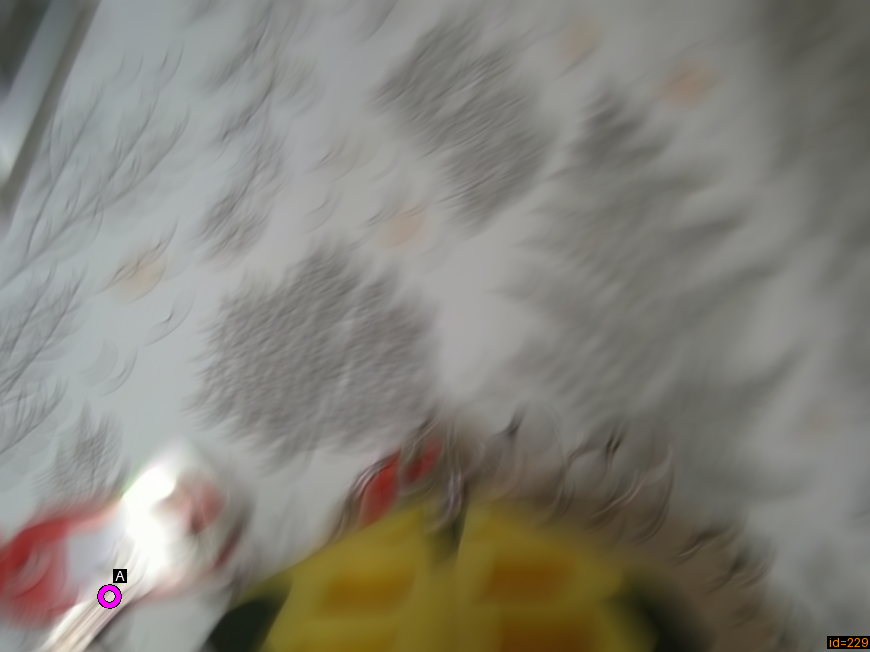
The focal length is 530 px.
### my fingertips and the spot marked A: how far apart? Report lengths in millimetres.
It's 85mm.

